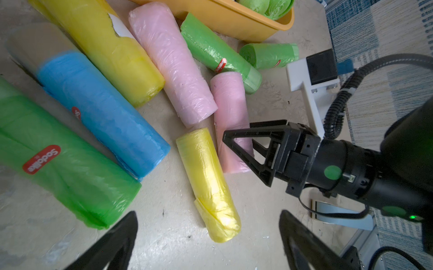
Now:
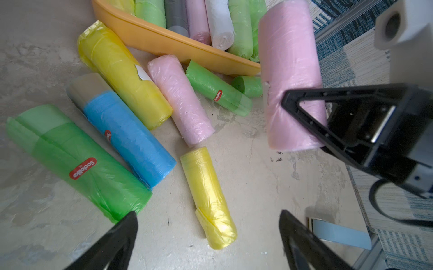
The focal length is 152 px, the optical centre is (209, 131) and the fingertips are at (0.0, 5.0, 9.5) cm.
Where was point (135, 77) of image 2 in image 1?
[109, 32]
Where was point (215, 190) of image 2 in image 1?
[218, 179]
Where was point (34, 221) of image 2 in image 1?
out of view
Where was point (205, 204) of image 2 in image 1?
[205, 194]
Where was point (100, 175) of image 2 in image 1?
[67, 168]
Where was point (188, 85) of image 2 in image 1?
[184, 47]
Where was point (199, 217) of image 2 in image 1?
[198, 207]
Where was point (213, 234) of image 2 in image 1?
[214, 227]
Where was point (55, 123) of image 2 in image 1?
out of view
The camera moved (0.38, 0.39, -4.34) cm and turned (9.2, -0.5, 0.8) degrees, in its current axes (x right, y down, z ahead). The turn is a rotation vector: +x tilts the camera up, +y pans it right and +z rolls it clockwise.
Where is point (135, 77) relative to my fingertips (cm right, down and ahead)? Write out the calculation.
In image 1: (109, 32)
Lens distortion: small
With the camera's turn undone = (109, 32) rotated by (-9.2, 0.5, -0.8) degrees = (118, 65)
Parallax in x = 118 - 135 = -17 px
Pixels from centre = 118 - 209 = -91 px
Depth = (focal length * move right - pixels from centre * move ahead) / parallax = (152 * 0.38 - (-91) * (-4.34)) / (-17) = (57.76 - 394.94) / (-17) = -337.18 / (-17) = 19.8 cm
Right of the camera: about -9.7 cm
Down from the camera: about -6.6 cm
Offset = (right, down, depth) - fingertips = (-9.7, -6.6, 19.8) - (0.0, 5.0, 9.5) = (-9.7, -11.6, 10.3) cm
Between the fingers? no
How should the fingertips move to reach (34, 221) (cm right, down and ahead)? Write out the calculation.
In image 1: out of view, so can't triangulate
Estimated depth: about 15.1 cm
Right of the camera: about -17.5 cm
Down from the camera: about 8.6 cm
Offset = (right, down, depth) - fingertips = (-17.5, 8.6, 15.1) - (0.0, 5.0, 9.5) = (-17.5, 3.6, 5.6) cm
Between the fingers? no
